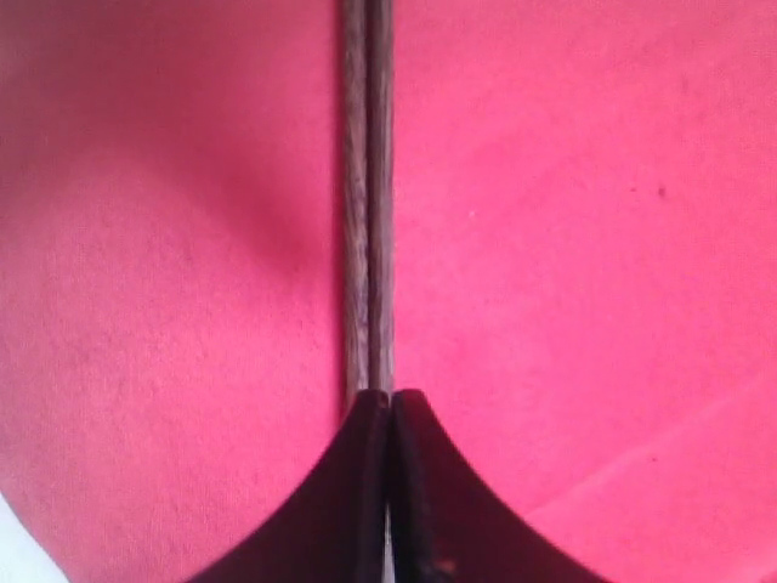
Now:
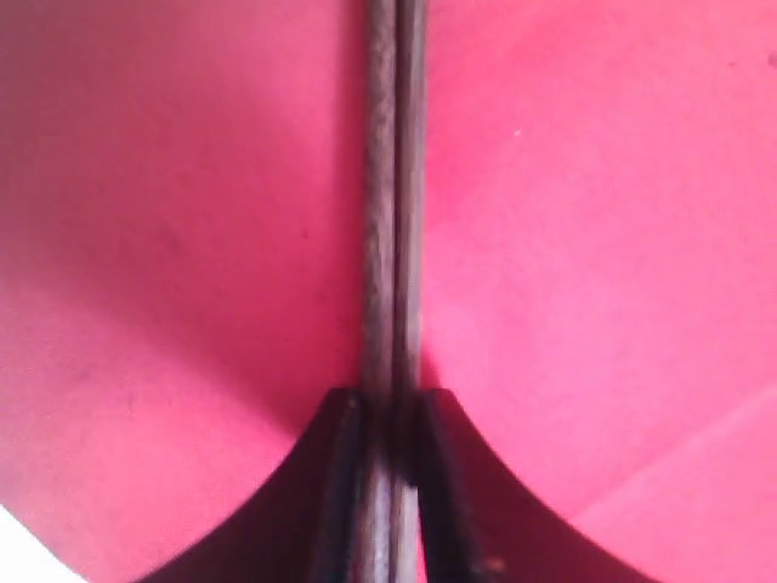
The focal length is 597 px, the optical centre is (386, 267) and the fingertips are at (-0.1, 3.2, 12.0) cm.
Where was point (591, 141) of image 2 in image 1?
[522, 230]
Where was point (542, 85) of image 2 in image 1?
[491, 182]
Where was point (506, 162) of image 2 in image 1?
[460, 235]
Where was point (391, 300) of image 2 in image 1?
[366, 327]
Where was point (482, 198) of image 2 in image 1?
[435, 259]
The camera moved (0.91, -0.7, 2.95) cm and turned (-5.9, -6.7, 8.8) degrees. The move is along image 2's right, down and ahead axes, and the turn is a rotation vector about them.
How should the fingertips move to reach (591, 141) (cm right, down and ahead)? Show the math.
In image 1: (522, 230)
Lens distortion: small
With the camera's turn undone = (522, 230) rotated by (5.9, 6.7, -8.8) degrees = (587, 138)
Parallax in x = 587 − 591 = -4 px, too small to triangulate
Depth by eye ≈ 12.1 cm
Right of the camera = (x − centre x) × depth ÷ focal length = (591 − 386) × 12.1 ÷ 597 = 4.2 cm
Down from the camera = (y − centre y) × depth ÷ focal length = (141 − 267) × 12.1 ÷ 597 = -2.6 cm
From the fingertips = (right, down, depth) − fingertips = (4.2, -2.6, 12.1) − (-0.1, 3.2, 12.0) = (4.3, -5.8, 0.1) cm
If I closed now, would that point be between the fingertips? no
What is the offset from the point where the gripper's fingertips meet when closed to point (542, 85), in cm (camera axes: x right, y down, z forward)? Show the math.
In image 1: (491, 182)
Lens distortion: small
With the camera's turn undone = (491, 182) rotated by (5.9, 6.7, -8.8) degrees = (548, 94)
Parallax in y = 94 − 85 = 9 px, too small to triangulate
Depth by eye ≈ 11.8 cm
Right of the camera = (x − centre x) × depth ÷ focal length = (542 − 386) × 11.8 ÷ 597 = 3.1 cm
Down from the camera = (y − centre y) × depth ÷ focal length = (85 − 267) × 11.8 ÷ 597 = -3.6 cm
From the fingertips = (right, down, depth) − fingertips = (3.1, -3.6, 11.8) − (-0.1, 3.2, 12.0) = (3.2, -6.8, -0.2) cm
If I closed now, would that point be between the fingertips? no
